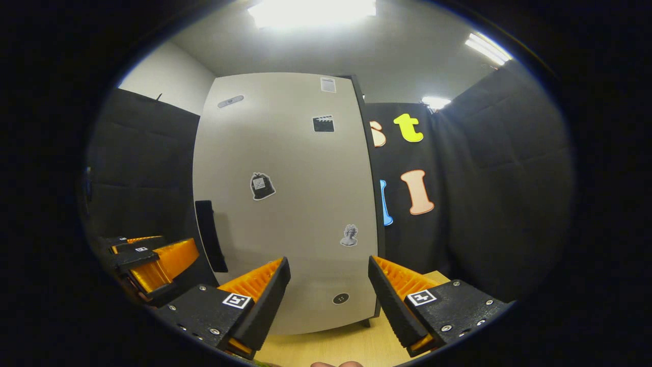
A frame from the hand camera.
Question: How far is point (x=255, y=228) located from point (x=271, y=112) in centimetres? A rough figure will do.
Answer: Roughly 24 cm

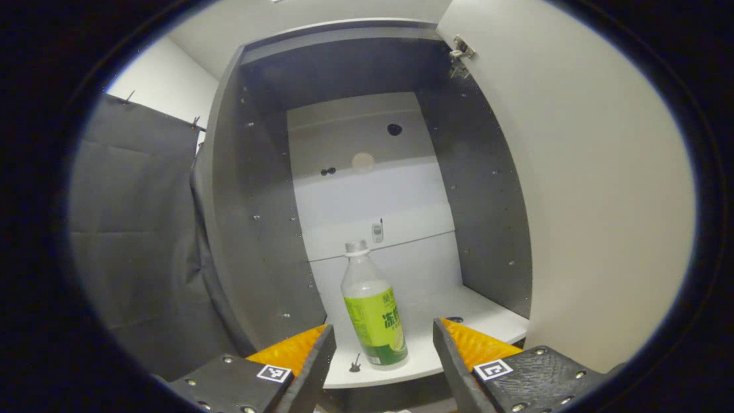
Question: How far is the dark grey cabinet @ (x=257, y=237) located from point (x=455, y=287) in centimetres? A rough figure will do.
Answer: Roughly 49 cm

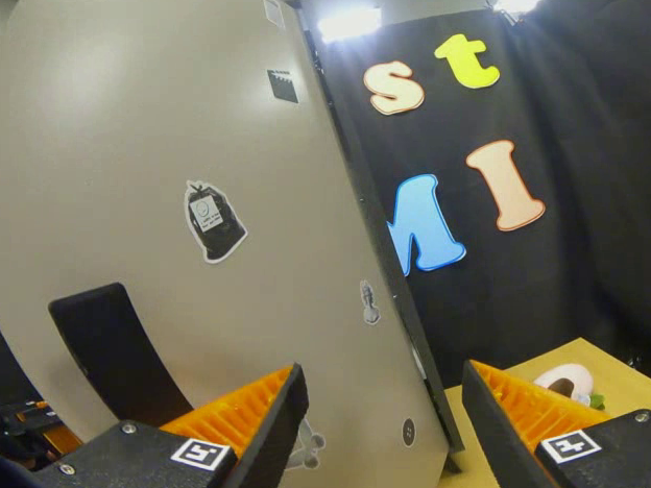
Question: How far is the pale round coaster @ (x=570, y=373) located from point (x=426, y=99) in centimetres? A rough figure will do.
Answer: Roughly 99 cm

